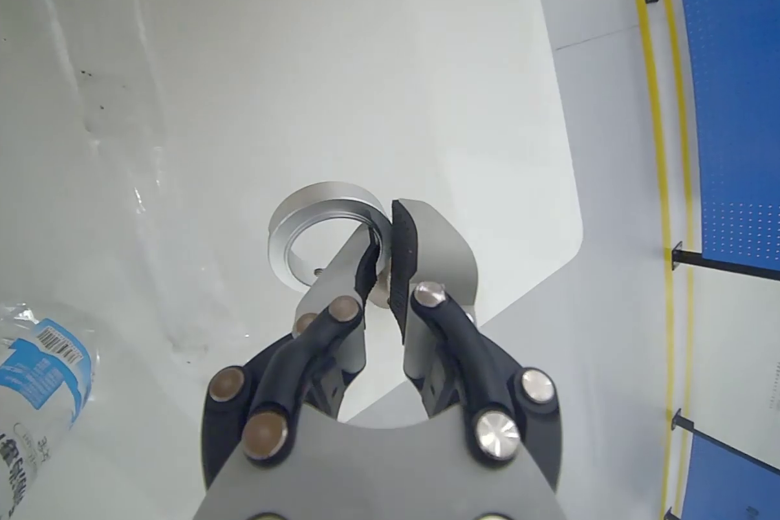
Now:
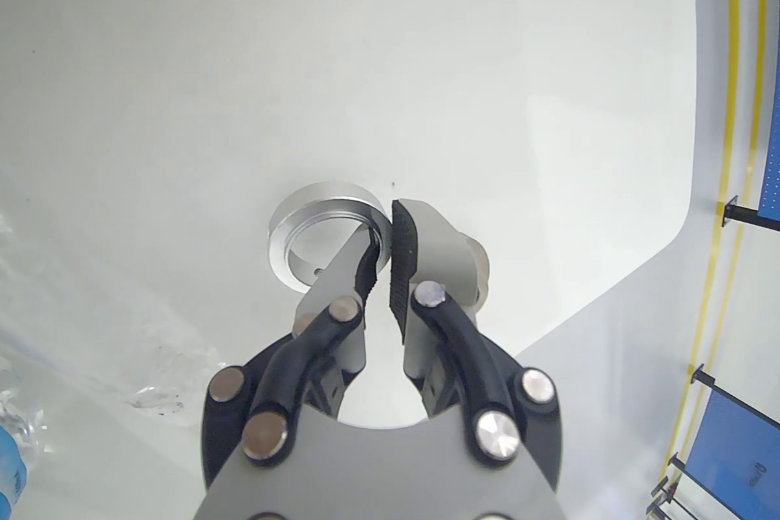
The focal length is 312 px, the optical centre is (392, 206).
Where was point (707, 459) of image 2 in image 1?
[701, 511]
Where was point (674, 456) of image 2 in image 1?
[668, 512]
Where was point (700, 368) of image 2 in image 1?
[678, 413]
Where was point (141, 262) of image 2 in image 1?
[193, 248]
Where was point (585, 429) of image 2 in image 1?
[571, 488]
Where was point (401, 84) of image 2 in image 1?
[359, 142]
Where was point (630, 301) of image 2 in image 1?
[598, 344]
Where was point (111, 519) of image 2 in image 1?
[127, 473]
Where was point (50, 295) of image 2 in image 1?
[130, 268]
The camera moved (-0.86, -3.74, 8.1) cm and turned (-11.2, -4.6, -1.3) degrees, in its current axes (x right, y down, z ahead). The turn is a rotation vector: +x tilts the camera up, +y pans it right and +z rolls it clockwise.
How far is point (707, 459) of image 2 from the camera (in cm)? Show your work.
In image 1: (701, 511)
Lens distortion: too large to triangulate
Depth ≈ 204.9 cm
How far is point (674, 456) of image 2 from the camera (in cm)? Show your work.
In image 1: (668, 512)
Lens distortion: too large to triangulate
Depth ≈ 220.1 cm
